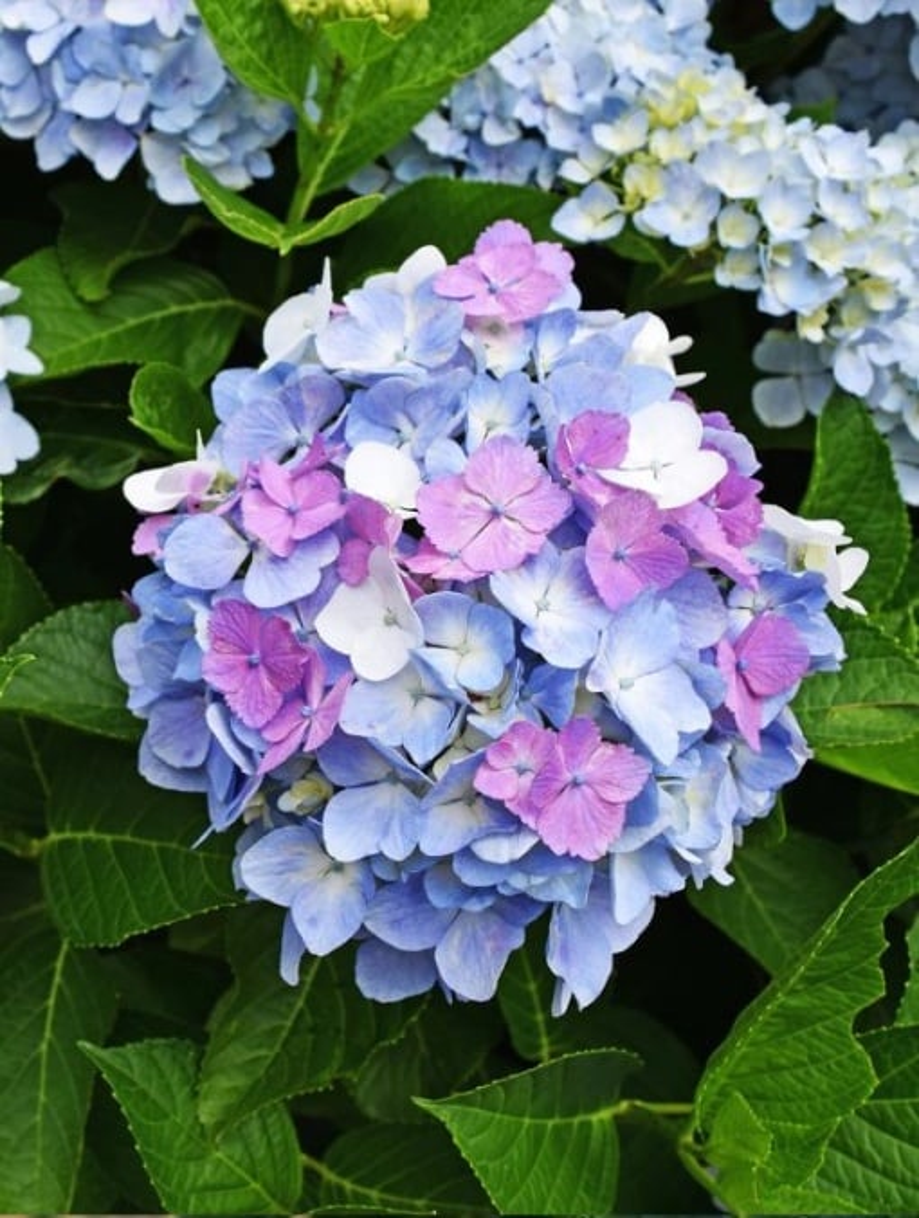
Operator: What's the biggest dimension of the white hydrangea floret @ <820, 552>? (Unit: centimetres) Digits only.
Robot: 3.3
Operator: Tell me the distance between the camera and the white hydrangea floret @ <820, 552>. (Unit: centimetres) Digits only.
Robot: 65.4
